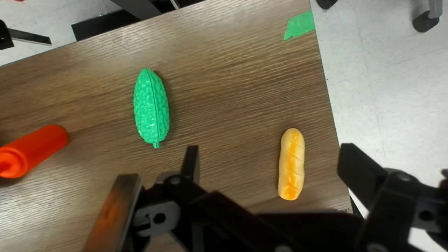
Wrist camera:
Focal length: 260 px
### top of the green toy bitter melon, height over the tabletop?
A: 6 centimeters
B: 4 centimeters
B: 4 centimeters

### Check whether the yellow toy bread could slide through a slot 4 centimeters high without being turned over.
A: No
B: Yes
B: Yes

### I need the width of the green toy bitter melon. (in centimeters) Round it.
4 centimeters

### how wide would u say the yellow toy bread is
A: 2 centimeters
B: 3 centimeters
B: 3 centimeters

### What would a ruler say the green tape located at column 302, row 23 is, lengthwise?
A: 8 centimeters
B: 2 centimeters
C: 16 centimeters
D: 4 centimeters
D: 4 centimeters

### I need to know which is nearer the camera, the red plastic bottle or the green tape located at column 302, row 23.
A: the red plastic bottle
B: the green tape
A: the red plastic bottle

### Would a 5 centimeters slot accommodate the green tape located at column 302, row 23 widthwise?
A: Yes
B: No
A: Yes

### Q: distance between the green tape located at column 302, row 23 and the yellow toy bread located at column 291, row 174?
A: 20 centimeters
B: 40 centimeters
A: 20 centimeters

